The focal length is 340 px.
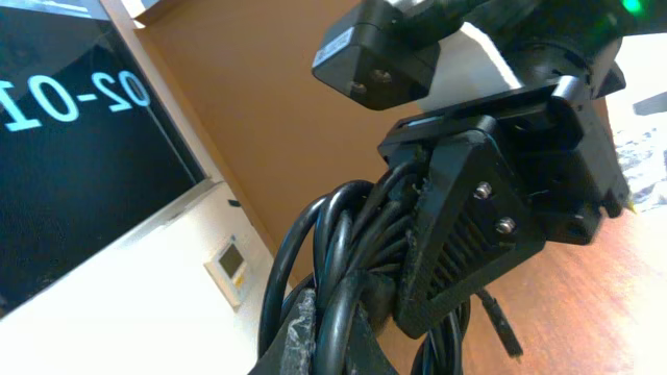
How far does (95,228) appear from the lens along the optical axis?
0.57 metres

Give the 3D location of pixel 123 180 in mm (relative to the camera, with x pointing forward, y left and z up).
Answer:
(664, 416, 15)

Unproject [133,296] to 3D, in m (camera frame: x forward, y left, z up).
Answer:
(0.536, 0.320, -0.173)

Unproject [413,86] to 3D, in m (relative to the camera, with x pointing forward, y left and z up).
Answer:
(0.152, -0.036, 0.046)

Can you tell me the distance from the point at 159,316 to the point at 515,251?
0.59 metres

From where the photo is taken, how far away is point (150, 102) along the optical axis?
2.677ft

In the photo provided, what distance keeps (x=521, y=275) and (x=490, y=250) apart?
0.57 m

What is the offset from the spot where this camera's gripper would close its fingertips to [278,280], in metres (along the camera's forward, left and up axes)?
(0.015, 0.017, 0.004)

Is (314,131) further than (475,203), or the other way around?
(314,131)

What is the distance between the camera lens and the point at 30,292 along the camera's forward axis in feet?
1.49

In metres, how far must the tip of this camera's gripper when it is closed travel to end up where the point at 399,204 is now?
0.06

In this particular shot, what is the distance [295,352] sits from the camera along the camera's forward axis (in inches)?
2.42

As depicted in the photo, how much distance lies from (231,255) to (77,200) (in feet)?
1.05

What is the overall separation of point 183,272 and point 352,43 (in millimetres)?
632

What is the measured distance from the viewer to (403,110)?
2.465 feet

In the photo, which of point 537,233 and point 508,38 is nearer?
point 537,233

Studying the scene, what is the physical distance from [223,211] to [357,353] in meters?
0.82

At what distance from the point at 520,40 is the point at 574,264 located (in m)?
0.56

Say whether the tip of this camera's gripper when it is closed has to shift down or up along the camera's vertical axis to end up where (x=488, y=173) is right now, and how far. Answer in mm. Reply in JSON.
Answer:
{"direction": "up", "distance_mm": 40}

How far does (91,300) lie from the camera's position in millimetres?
475

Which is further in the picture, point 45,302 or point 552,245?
point 552,245

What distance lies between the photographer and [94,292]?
1.589ft

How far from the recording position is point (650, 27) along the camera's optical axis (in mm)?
167

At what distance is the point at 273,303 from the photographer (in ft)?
0.37

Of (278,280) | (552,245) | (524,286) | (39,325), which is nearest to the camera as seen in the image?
(278,280)

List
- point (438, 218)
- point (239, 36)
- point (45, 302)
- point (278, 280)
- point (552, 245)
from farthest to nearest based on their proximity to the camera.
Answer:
point (239, 36) → point (552, 245) → point (45, 302) → point (438, 218) → point (278, 280)

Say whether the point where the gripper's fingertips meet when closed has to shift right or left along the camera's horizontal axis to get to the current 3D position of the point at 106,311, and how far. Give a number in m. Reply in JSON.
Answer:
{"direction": "left", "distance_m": 0.331}
